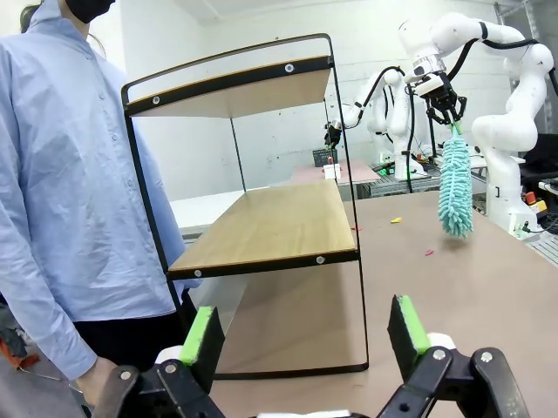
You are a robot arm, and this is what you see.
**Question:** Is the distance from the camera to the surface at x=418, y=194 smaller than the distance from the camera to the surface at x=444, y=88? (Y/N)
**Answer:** N

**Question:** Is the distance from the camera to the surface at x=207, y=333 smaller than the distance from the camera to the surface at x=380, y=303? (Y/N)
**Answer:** Y

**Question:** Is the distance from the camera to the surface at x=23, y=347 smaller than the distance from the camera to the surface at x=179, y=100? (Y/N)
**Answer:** N

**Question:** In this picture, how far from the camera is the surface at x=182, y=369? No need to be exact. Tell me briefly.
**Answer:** The camera is 94 millimeters from the surface at x=182, y=369.

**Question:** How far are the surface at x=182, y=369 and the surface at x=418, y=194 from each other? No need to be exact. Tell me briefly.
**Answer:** Around 1071 millimeters, point to point.

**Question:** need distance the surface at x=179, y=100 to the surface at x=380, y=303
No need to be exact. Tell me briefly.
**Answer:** It comes to 404 millimeters.

